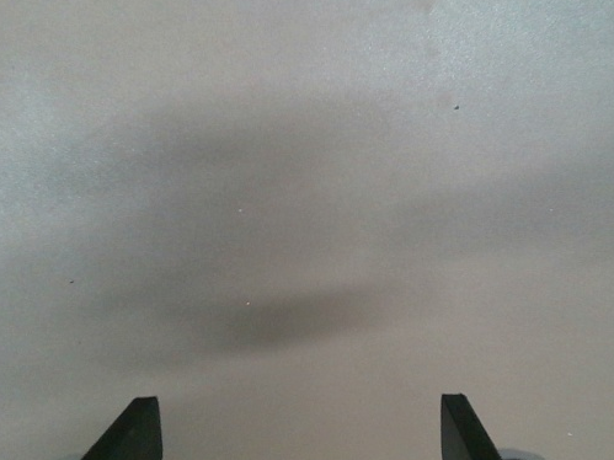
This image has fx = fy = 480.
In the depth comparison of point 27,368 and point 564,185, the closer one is point 564,185.
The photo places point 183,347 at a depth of 291 mm.
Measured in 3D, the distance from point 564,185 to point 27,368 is 331 mm.
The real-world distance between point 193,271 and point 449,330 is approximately 151 mm.
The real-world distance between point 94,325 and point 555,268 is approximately 268 mm.
